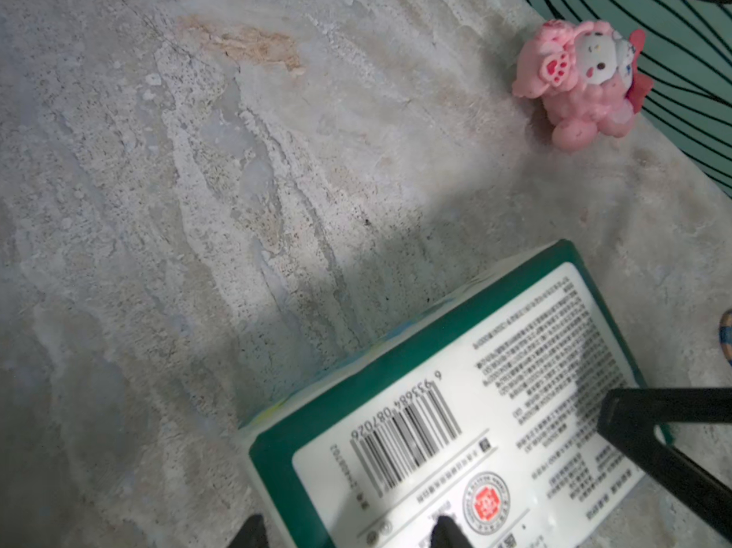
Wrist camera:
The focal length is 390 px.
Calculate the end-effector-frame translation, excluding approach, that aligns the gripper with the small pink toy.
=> right: 11.8 cm, then up: 10.3 cm
